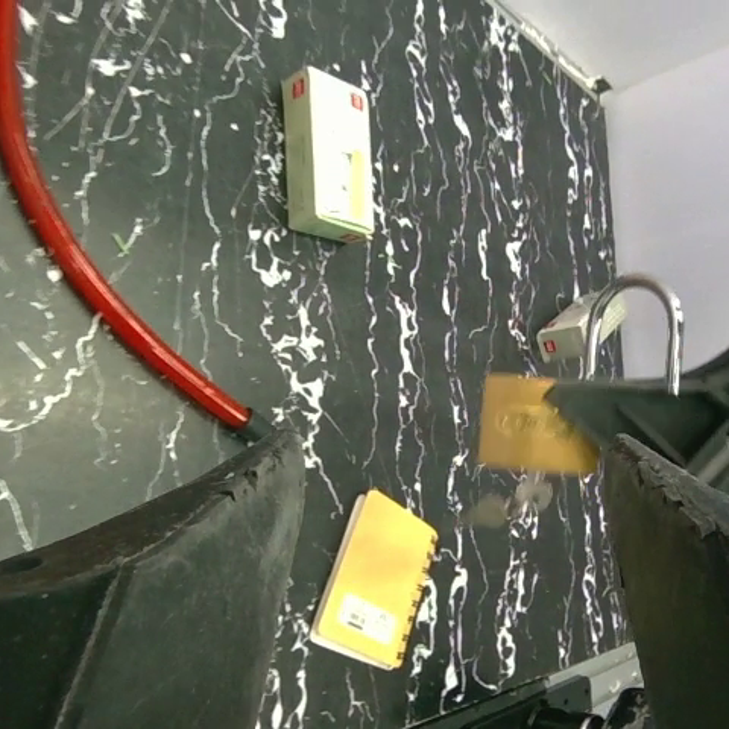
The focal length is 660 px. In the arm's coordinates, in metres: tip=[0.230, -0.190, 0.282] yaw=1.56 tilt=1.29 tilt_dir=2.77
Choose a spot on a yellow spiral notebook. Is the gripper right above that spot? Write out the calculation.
Yellow spiral notebook: pixel (363, 618)
Spot straight below the gripper: (23, 493)
Gap right in the image ≈ 0.216 m
Gap up in the image ≈ -0.076 m
Image right, in the arm's axes = (cos(yaw), sin(yaw)) = (cos(1.56), sin(1.56)) = (0.011, 1.000)
Image up, in the arm's axes = (-sin(yaw), cos(yaw)) = (-1.000, 0.011)
Move = gap right * image right + gap up * image up = 0.216 * (0.011, 1.000) + (-0.076) * (-1.000, 0.011) = (0.078, 0.215) m
New position = tip + move = (0.230, -0.190) + (0.078, 0.215) = (0.308, 0.025) m
Distance to move = sqrt(0.078^2 + 0.215^2) = 0.229 m
Lined up (within 0.02 m)? 0.229 >= 0.02, so no
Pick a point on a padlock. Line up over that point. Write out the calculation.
Padlock: pixel (529, 441)
Spot straight below the gripper: (23, 493)
Gap right in the image ≈ 0.185 m
Gap up in the image ≈ 0.030 m
Image right, in the arm's axes = (cos(yaw), sin(yaw)) = (cos(1.56), sin(1.56)) = (0.011, 1.000)
Image up, in the arm's axes = (-sin(yaw), cos(yaw)) = (-1.000, 0.011)
Move = gap right * image right + gap up * image up = 0.185 * (0.011, 1.000) + 0.030 * (-1.000, 0.011) = (-0.028, 0.185) m
New position = tip + move = (0.230, -0.190) + (-0.028, 0.185) = (0.202, -0.005) m
Distance to move = sqrt((-0.028)^2 + 0.185^2) = 0.187 m
Lined up before moving (within 0.02 m)? 0.187 >= 0.02, so no
